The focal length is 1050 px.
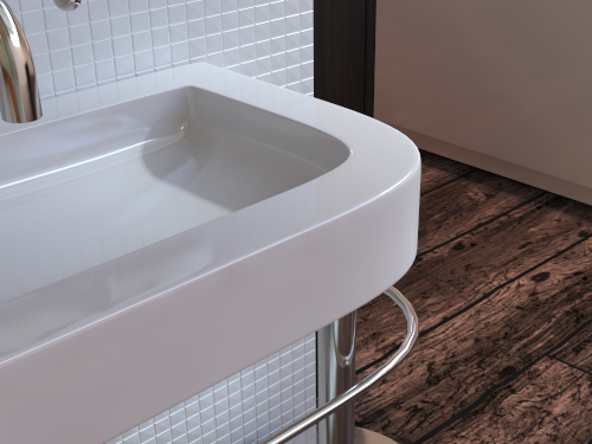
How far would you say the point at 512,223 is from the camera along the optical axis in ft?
7.93

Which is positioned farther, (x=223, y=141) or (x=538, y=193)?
(x=538, y=193)

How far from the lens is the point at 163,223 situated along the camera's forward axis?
0.82 metres

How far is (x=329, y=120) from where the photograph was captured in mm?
850

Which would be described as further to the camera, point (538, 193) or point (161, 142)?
point (538, 193)

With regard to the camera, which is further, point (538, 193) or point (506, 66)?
point (538, 193)

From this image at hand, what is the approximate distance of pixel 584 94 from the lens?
7.41 ft

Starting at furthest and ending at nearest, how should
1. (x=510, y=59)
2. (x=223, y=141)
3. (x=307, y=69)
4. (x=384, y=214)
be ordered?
1. (x=510, y=59)
2. (x=307, y=69)
3. (x=223, y=141)
4. (x=384, y=214)

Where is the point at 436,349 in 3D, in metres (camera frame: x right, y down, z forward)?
(0.26, 0.24, 1.94)

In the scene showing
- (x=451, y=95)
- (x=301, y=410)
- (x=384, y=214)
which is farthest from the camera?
(x=451, y=95)

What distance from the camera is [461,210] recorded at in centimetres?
248

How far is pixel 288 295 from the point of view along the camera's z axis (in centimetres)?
68

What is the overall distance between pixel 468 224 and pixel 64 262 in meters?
1.74

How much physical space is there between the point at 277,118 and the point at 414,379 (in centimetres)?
108

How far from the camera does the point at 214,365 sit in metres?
0.65

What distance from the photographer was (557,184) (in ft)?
8.17

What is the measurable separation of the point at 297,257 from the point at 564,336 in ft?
4.62

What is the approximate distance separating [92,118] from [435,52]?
5.75 ft

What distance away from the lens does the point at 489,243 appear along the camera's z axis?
2324 millimetres

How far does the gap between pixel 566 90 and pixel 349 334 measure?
165cm

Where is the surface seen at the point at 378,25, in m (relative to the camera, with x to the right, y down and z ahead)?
(0.21, -0.49, 2.63)

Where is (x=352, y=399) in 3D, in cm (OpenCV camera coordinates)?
(4, 13, 77)

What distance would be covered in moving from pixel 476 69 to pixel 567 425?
1016mm
